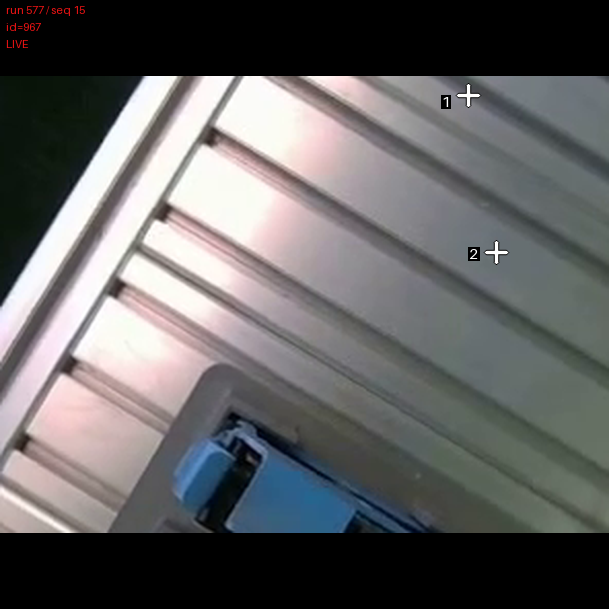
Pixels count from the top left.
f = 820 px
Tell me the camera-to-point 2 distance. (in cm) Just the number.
36.8
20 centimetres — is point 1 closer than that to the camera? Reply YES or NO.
NO
